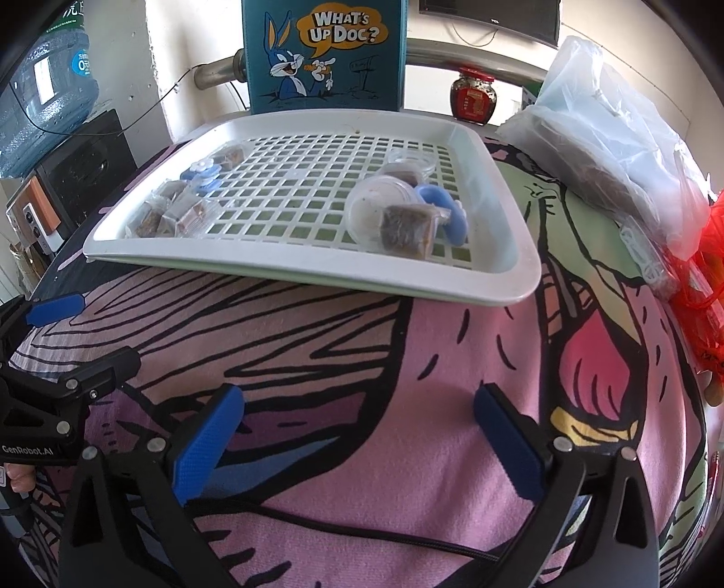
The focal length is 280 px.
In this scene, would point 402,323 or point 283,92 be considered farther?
point 283,92

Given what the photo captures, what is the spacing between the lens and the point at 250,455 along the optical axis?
0.315ft

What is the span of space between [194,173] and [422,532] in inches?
10.62

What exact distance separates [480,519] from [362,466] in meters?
0.05

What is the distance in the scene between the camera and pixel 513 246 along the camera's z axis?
0.394ft

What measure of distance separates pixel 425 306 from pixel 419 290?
0.124 ft

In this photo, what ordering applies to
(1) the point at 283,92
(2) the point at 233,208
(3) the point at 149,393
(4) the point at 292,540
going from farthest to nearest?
(1) the point at 283,92 > (2) the point at 233,208 > (3) the point at 149,393 > (4) the point at 292,540

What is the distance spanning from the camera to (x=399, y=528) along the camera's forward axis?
0.257ft

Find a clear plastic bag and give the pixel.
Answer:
[602, 118]

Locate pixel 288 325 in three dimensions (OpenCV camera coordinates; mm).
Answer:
(-35, 10, 134)

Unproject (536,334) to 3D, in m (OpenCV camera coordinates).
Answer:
(0.095, 0.016, 0.127)

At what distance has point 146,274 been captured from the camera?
6.23 inches

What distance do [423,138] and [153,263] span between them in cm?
27.6

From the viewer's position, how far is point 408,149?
9.38 inches

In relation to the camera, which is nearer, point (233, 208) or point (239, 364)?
point (239, 364)

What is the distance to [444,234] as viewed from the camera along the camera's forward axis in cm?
15.7

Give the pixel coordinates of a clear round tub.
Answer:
(378, 206)

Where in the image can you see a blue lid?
(441, 204)

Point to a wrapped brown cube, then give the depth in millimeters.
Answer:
(405,231), 124 millimeters

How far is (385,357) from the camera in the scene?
0.12 metres

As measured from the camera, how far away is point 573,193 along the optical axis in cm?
22.9

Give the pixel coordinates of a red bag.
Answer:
[706, 272]
